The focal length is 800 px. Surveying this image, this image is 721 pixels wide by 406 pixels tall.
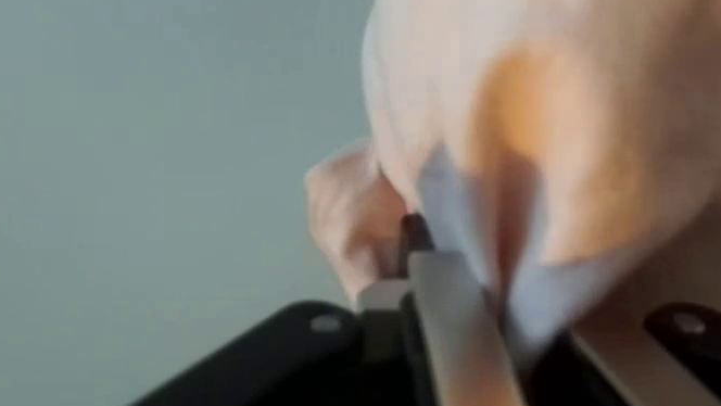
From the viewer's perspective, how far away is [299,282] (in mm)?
856

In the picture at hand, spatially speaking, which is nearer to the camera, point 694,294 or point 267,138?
point 694,294

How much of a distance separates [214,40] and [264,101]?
0.081 m

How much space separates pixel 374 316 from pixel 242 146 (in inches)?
27.04

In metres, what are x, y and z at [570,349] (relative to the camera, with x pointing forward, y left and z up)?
(0.117, -0.030, -0.021)

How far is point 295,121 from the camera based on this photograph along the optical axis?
32.16 inches

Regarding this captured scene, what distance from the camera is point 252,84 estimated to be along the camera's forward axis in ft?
2.589

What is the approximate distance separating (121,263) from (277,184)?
0.584 feet

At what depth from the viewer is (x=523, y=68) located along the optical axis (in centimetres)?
10.9

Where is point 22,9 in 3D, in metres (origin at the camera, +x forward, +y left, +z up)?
(0.685, 0.302, 0.173)

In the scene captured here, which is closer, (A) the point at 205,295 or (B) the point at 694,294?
(B) the point at 694,294

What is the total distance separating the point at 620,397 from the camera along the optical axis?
0.101m

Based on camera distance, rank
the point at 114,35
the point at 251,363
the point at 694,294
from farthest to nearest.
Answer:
1. the point at 114,35
2. the point at 694,294
3. the point at 251,363

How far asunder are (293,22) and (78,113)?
227 mm

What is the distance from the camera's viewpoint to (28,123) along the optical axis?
0.718 meters

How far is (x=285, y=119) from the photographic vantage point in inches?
32.00

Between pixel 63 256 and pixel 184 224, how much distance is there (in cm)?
12.2

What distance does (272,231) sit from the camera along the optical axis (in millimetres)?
837

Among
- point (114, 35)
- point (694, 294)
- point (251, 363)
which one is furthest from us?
point (114, 35)

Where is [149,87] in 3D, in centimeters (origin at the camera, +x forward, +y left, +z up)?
(74.9, 20.3, 11.1)

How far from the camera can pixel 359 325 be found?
12.1 cm

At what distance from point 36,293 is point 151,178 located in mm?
161
